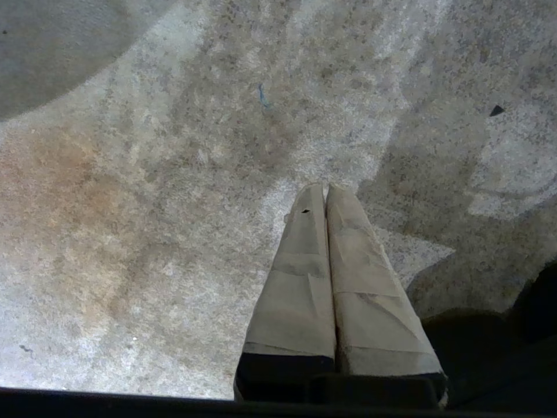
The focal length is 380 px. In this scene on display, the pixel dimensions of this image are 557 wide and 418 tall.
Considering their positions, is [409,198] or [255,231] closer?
[409,198]

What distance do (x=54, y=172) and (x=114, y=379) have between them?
0.34m

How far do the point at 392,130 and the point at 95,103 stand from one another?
330 millimetres

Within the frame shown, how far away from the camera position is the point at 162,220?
0.47 metres

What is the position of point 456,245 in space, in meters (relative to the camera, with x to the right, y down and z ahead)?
(0.220, 0.046, 0.455)

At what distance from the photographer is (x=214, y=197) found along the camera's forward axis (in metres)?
0.46

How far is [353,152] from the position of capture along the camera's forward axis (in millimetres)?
421

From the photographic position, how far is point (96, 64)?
1.332ft

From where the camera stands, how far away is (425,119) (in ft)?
1.31

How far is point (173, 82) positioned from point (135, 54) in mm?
47

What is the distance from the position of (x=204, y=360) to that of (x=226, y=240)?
20.8 cm

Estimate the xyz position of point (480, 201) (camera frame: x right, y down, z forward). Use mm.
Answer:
(237, -8, 431)

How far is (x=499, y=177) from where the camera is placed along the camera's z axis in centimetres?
41.9

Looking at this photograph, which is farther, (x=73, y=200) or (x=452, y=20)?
(x=73, y=200)

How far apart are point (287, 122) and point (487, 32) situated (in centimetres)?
21.7

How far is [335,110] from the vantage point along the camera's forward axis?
15.95 inches

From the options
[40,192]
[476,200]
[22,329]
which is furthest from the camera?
[22,329]

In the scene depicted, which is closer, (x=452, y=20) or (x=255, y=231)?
(x=452, y=20)

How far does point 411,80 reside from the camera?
1.269 feet

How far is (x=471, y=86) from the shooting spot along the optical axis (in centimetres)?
38.4

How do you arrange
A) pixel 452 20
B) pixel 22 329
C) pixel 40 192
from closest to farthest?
pixel 452 20, pixel 40 192, pixel 22 329

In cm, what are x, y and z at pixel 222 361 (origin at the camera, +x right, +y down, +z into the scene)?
(-8.3, 22.7, 55.6)

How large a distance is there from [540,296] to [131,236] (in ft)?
1.69
